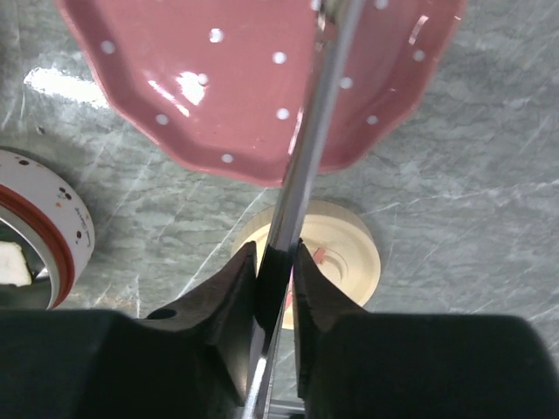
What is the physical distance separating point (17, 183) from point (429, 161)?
259 millimetres

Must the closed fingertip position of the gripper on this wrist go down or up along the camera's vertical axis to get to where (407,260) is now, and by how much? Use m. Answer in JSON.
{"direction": "down", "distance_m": 0.025}

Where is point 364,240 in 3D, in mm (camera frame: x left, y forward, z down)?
(-56, 248, 24)

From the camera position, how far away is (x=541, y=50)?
20.6cm

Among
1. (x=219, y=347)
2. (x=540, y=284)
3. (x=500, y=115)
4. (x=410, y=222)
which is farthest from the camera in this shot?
(x=540, y=284)

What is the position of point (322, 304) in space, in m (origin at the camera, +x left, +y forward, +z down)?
(-0.009, 0.083, 0.023)

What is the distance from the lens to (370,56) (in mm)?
191

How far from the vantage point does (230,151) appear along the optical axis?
0.215 meters

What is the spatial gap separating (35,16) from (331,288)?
214 millimetres

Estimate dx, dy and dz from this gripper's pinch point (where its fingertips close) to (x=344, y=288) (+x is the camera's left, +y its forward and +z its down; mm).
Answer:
(-53, 130, 47)

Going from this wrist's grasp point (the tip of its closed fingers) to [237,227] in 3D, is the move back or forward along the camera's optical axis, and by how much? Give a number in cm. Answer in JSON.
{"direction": "forward", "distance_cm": 11.0}

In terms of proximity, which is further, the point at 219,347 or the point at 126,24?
the point at 126,24

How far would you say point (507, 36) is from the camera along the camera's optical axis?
0.658 ft

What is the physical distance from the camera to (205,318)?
0.236 ft

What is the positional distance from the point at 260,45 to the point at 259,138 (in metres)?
0.053

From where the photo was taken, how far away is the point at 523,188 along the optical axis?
254 millimetres

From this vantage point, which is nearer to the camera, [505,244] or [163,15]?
[163,15]

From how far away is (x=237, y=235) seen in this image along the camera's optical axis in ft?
0.864

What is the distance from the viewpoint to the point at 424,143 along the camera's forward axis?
0.232 meters

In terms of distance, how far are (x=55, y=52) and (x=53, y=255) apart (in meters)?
0.117

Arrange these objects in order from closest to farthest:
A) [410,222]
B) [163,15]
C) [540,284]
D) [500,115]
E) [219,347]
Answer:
1. [219,347]
2. [163,15]
3. [500,115]
4. [410,222]
5. [540,284]

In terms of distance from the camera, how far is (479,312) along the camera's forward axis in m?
0.321

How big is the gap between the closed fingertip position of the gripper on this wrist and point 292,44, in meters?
0.115

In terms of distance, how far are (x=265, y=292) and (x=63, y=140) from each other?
0.178m

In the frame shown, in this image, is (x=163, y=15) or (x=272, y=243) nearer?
(x=272, y=243)

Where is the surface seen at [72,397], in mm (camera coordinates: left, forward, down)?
(19, 31, 17)

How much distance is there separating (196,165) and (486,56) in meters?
0.187
